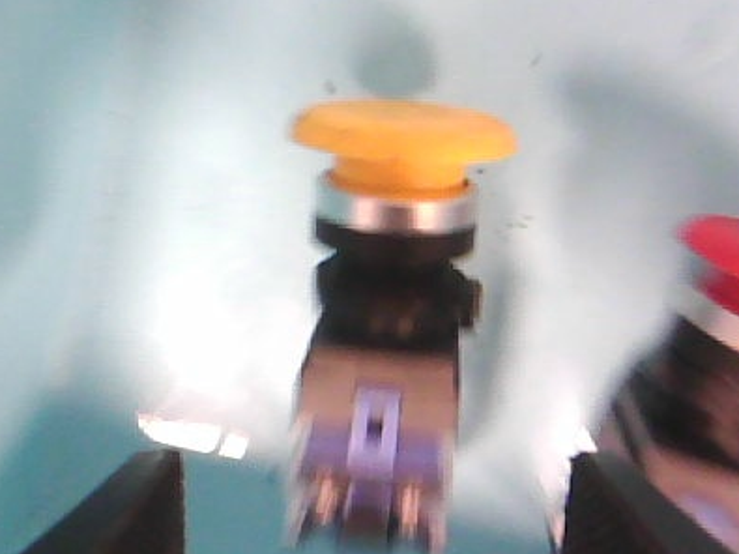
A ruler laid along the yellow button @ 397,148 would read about 35 millimetres.
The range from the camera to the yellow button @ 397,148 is 149 millimetres.
